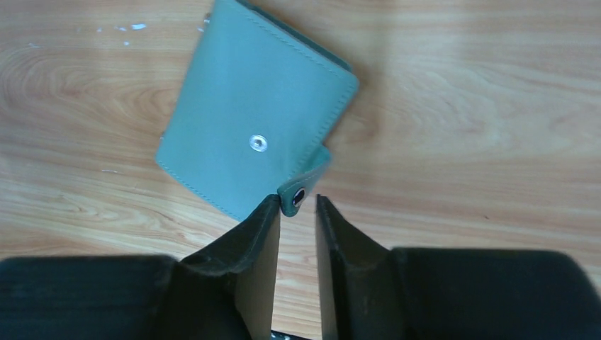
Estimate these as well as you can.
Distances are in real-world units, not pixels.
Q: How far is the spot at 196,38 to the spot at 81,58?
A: 3.2 inches
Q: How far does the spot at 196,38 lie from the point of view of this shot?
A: 6.4 inches
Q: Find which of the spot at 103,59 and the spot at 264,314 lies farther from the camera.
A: the spot at 103,59
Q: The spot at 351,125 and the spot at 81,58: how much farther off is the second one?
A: 1.0 inches
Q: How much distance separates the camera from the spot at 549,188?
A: 5.8 inches
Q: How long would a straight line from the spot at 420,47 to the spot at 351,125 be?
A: 1.9 inches
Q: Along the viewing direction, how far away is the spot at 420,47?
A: 5.4 inches
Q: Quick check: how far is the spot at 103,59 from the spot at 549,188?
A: 9.9 inches
